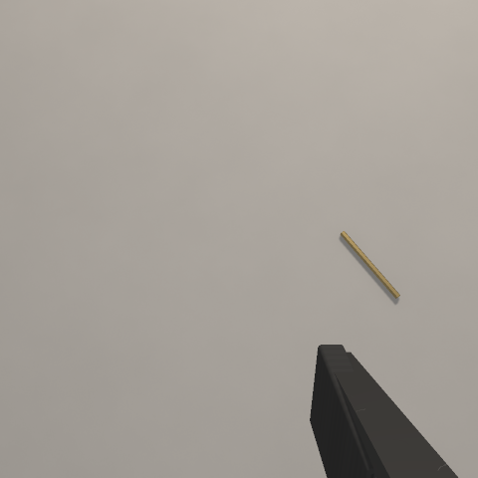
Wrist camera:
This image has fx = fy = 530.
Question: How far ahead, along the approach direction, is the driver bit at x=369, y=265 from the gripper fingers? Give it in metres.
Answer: Approx. 0.164 metres.

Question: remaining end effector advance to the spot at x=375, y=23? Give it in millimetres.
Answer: 265 millimetres.

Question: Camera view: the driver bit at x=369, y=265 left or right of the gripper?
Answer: Right, that's it.

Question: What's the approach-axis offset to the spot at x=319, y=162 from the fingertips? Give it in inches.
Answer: I'd say 8.2 inches.

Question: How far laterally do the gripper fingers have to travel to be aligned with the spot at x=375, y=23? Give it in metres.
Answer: 0.128 metres to the right to line up with the spot at x=375, y=23.

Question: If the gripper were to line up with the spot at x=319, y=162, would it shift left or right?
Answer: I'm going with right.

